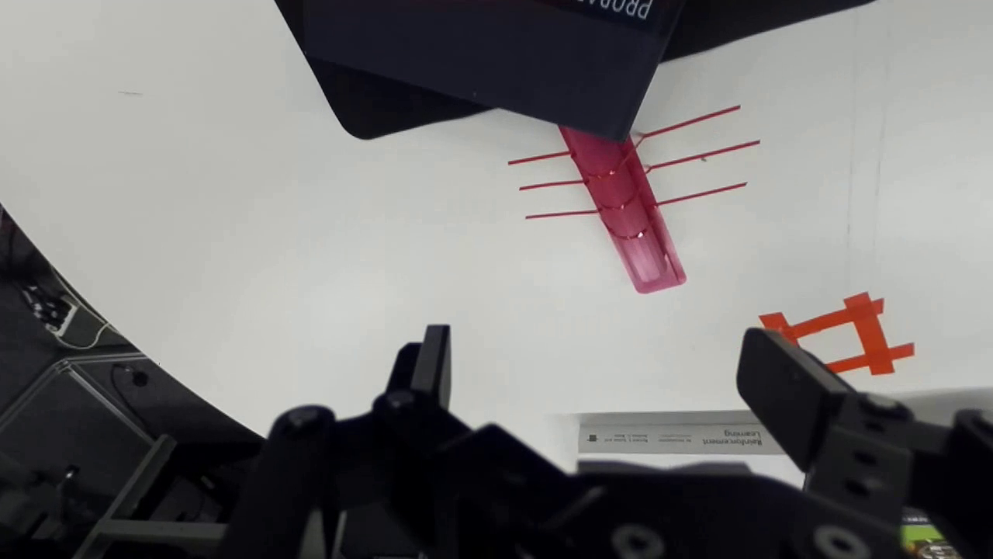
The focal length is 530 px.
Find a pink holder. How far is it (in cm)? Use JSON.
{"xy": [620, 210], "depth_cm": 39.9}
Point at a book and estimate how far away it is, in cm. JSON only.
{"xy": [481, 58], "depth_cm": 31.4}
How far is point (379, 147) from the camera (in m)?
0.429
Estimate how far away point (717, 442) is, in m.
0.578
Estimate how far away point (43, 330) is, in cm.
203.9
